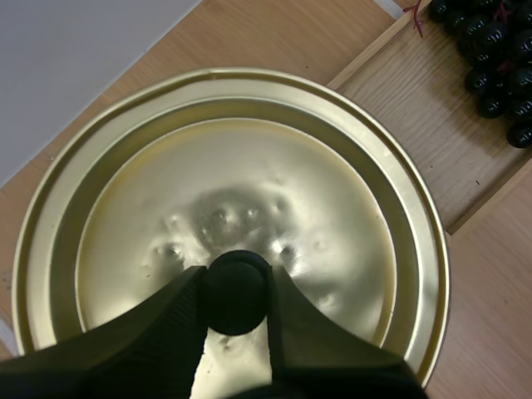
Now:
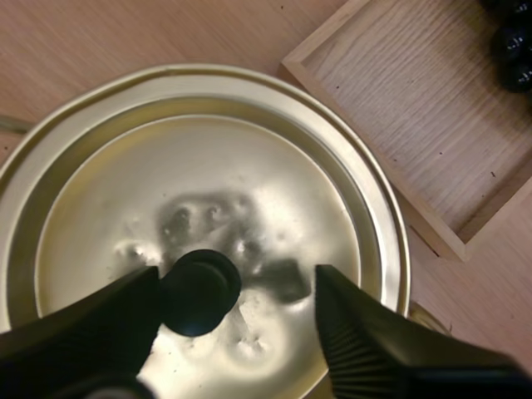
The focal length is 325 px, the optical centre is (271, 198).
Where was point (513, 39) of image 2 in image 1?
[479, 80]
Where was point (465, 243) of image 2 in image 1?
[451, 234]
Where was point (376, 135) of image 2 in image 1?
hidden
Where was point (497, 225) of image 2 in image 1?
[478, 221]
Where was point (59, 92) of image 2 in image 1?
hidden
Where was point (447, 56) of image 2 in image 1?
[434, 93]
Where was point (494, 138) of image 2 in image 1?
[477, 154]
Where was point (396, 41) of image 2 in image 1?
[392, 85]
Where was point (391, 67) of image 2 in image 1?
[388, 104]
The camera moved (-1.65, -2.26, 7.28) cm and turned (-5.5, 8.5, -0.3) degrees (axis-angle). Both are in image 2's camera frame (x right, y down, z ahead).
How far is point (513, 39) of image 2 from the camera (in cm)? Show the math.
Match in image 1: (479, 80)
Lens distortion: small
With the camera's turn undone = (479, 80) rotated by (5.5, -8.5, 0.3) degrees = (423, 55)
Parallax in x = 423 - 513 = -90 px
Pixels from centre = 423 - 271 = 152 px
Depth = (focal length * move right - pixels from centre * move ahead) / parallax = (325 * (-1.65) - 152 * 7.28) / (-90) = (-536.25 - 1106.56) / (-90) = -1642.81 / (-90) = 18.3 cm
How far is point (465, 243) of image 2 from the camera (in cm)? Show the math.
Match in image 1: (451, 234)
Lens distortion: small
With the camera's turn undone = (451, 234) rotated by (5.5, -8.5, 0.3) degrees = (391, 202)
Parallax in x = 391 - 465 = -74 px
Pixels from centre = 391 - 271 = 120 px
Depth = (focal length * move right - pixels from centre * move ahead) / parallax = (325 * (-1.65) - 120 * 7.28) / (-74) = (-536.25 - 873.6) / (-74) = -1409.85 / (-74) = 19.1 cm
